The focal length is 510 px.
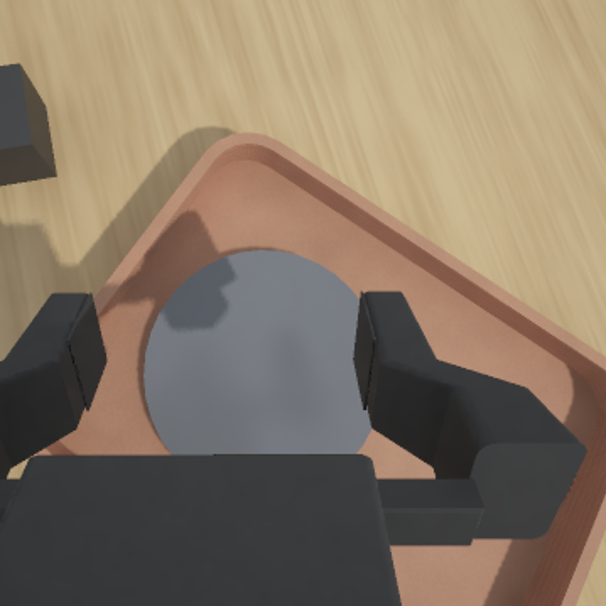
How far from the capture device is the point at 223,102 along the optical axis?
201 millimetres

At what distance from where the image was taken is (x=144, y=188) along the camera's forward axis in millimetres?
190

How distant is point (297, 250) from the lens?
0.645 ft

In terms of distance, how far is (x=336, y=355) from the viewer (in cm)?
19.1

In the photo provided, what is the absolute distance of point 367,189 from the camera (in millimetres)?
209

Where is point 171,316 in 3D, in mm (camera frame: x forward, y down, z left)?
(181, 4, 48)

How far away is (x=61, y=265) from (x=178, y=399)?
65 mm

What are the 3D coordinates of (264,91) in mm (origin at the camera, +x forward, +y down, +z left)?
(205, -89, 17)

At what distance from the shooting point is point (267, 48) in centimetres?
20.7

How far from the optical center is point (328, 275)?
194mm

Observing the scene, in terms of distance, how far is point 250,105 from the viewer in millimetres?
203
